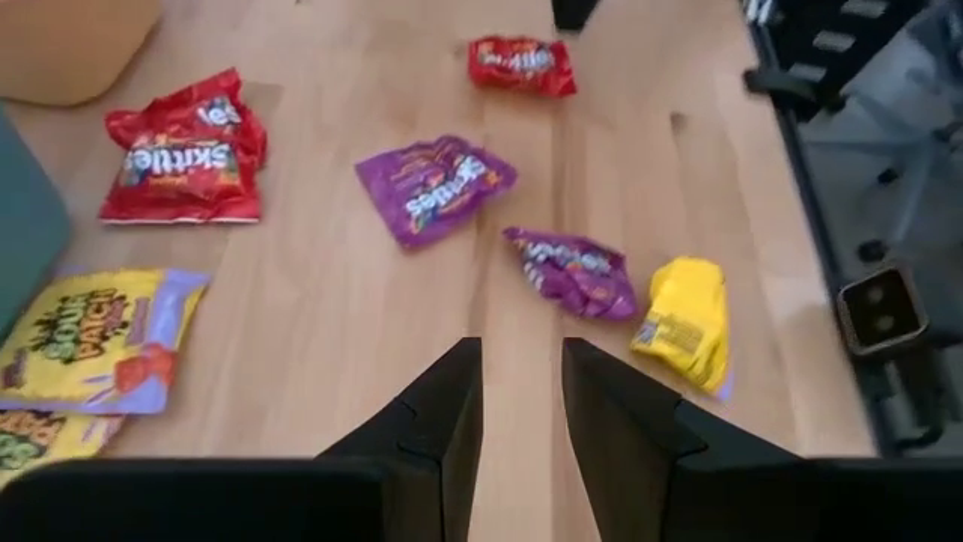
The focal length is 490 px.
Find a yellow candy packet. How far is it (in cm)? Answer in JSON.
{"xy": [683, 331], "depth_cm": 25.9}
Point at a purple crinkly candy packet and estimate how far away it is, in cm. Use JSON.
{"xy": [432, 179], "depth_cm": 30.1}
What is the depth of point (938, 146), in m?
1.525
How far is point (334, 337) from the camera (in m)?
0.256
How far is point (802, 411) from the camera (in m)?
0.274
